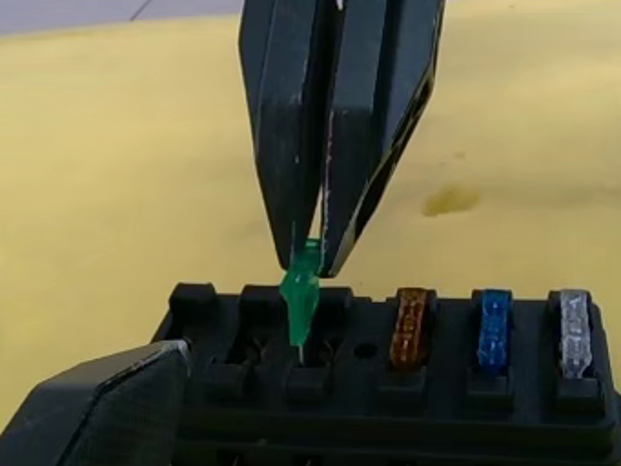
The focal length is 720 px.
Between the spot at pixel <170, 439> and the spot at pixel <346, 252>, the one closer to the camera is the spot at pixel <170, 439>.
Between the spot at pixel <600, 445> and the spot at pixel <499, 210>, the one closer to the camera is the spot at pixel <600, 445>.
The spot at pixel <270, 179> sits 11.9 cm from the camera.
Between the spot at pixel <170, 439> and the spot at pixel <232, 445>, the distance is 3.9 cm.
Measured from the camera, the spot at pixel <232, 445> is 12.8 cm away.
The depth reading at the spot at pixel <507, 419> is 11.9 cm.
